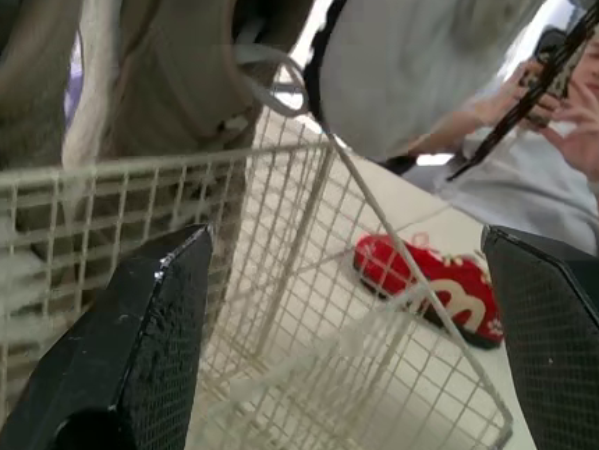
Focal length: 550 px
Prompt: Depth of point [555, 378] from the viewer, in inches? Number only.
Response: 3.0

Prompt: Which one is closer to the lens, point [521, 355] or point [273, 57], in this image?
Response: point [521, 355]

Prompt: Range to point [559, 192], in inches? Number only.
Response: 38.4

